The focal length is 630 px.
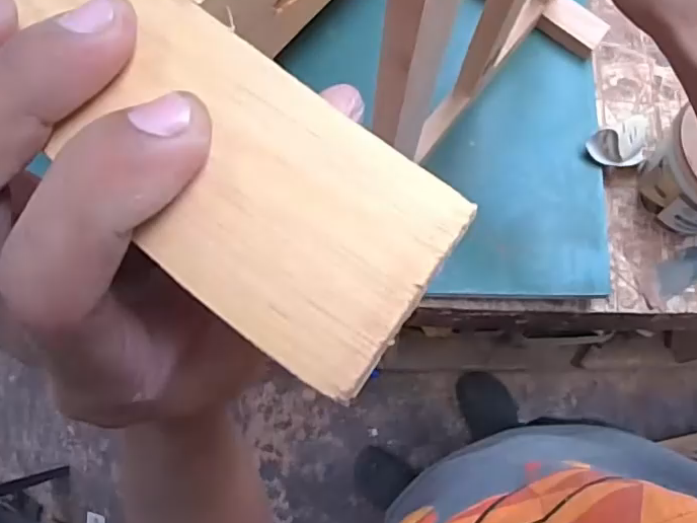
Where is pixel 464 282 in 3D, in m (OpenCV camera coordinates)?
(0.107, 0.020, 0.573)

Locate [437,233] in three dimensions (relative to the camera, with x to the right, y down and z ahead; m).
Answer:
(0.015, -0.005, 0.102)

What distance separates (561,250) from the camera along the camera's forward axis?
542 mm

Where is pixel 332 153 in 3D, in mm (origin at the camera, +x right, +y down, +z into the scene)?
(-3, -18, 105)

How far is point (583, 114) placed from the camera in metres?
0.581

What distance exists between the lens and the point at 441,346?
115.4 centimetres

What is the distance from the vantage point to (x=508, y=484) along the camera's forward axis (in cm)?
38.6

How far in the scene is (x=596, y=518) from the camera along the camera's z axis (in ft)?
0.934

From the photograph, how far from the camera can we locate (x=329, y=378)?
0.097 m

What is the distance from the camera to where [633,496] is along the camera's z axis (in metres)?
0.283

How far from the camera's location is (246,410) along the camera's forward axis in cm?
140.2

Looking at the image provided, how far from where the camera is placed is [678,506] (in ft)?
0.802
